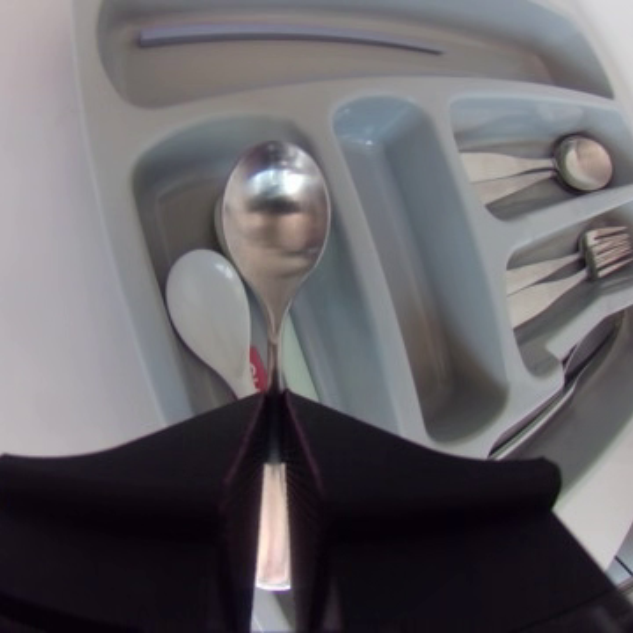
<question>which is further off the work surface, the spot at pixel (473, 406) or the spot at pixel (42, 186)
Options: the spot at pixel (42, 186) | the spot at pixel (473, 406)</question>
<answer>the spot at pixel (473, 406)</answer>
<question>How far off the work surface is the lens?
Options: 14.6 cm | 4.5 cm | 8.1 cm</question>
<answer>14.6 cm</answer>
